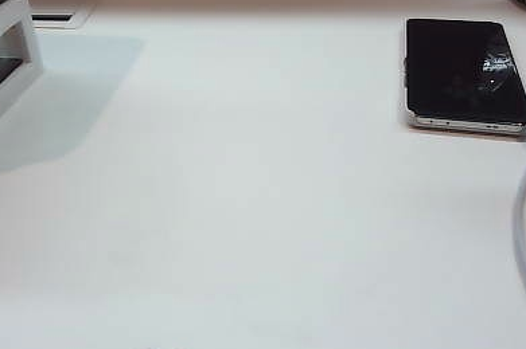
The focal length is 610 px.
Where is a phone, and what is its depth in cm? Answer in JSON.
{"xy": [462, 79], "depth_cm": 42.7}
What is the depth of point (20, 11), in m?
0.443
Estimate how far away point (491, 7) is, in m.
0.561
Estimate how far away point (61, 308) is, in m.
0.282
